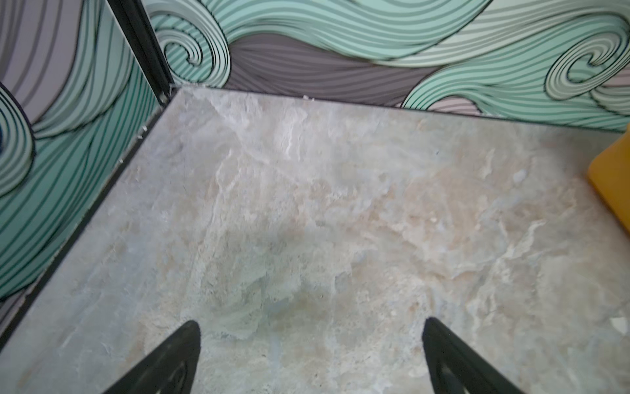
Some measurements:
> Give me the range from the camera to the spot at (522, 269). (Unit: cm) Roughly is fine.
24 centimeters
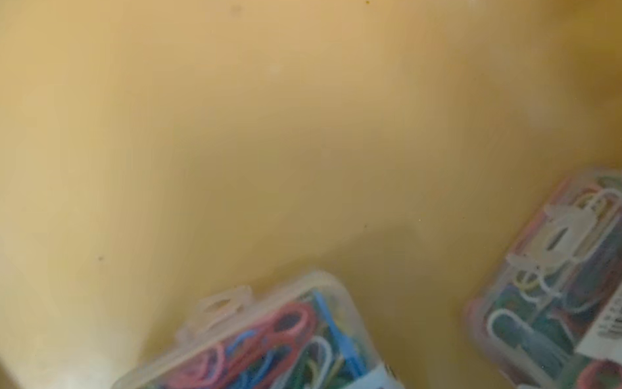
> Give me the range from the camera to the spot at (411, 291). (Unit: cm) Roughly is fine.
11 centimeters
